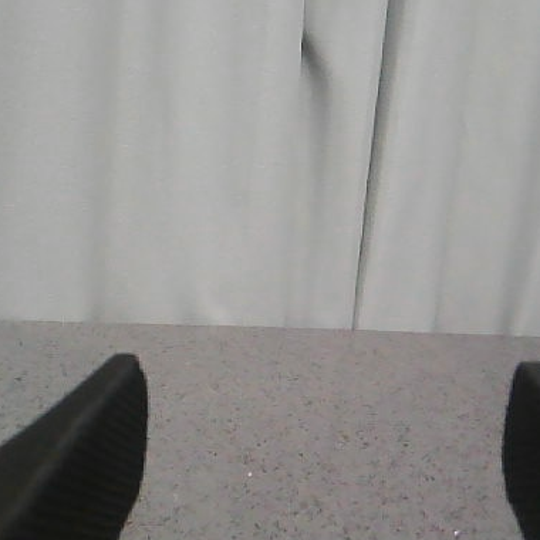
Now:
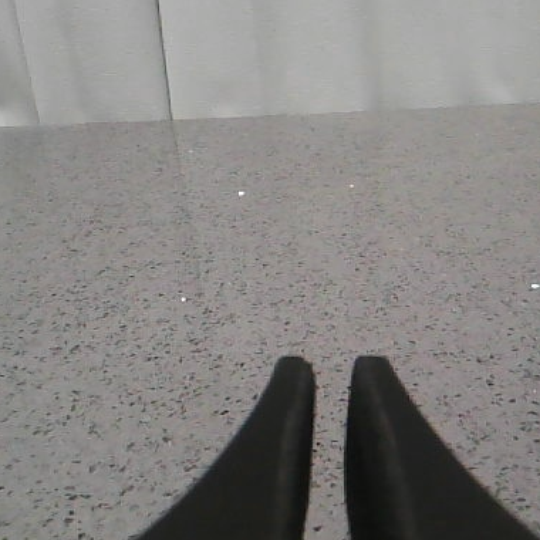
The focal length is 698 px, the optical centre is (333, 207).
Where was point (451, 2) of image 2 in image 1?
[180, 227]
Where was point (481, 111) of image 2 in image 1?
[196, 332]
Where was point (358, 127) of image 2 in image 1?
[71, 342]
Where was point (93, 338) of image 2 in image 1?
out of view
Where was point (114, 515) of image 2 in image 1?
out of view
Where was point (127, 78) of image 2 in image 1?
out of view
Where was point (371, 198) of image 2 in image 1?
hidden
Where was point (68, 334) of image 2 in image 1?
out of view
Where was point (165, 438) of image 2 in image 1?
out of view
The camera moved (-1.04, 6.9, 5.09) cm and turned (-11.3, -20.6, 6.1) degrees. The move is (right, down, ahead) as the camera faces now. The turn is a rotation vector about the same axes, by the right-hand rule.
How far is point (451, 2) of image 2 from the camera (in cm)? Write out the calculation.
Match in image 1: (180, 227)
Lens distortion: small
With the camera's turn undone = (180, 227) rotated by (11.3, 20.6, -6.1) degrees = (430, 90)
Parallax in y = 90 - 2 = 88 px
Pixels from centre = 90 - 207 = -117 px
Depth = (focal length * move down - pixels from centre * move ahead) / parallax = (698 * 6.9 - (-117) * 5.09) / 88 = (4816.2 - (-595.53)) / 88 = 5411.73 / 88 = 61.5 cm
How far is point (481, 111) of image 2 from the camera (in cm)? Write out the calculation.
Match in image 1: (196, 332)
Lens distortion: small
With the camera's turn undone = (196, 332) rotated by (11.3, 20.6, -6.1) degrees = (457, 192)
Parallax in y = 192 - 111 = 81 px
Pixels from centre = 192 - 207 = -15 px
Depth = (focal length * move down - pixels from centre * move ahead) / parallax = (698 * 6.9 - (-15) * 5.09) / 81 = (4816.2 - (-76.35)) / 81 = 4892.55 / 81 = 60.4 cm
